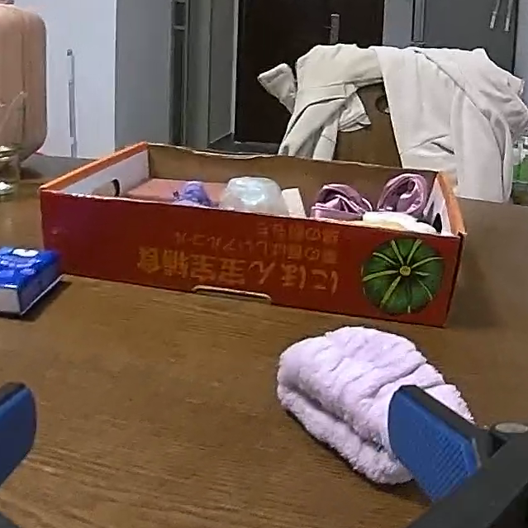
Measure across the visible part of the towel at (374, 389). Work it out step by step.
Physical size: about 6.7 cm
Edges: (320, 442), (417, 349)
Apparent size = sqrt((417 - 320)^2 + (442 - 349)^2) = 134 px
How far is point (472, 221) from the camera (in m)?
0.681
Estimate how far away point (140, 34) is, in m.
3.160
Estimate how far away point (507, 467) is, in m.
0.080
